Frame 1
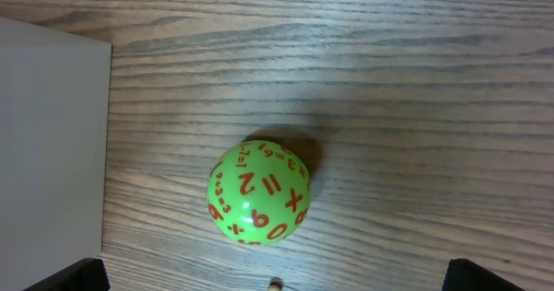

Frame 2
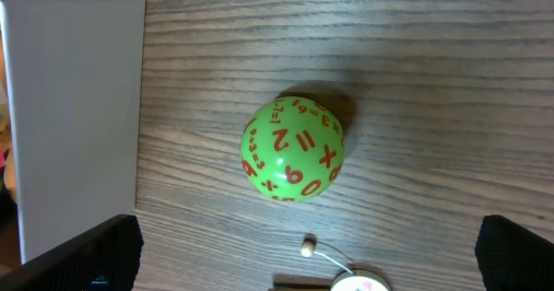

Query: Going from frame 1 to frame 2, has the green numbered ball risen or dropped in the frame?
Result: Risen.
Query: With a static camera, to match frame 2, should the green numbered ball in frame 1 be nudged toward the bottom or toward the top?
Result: Toward the top.
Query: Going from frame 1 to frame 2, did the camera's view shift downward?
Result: Yes.
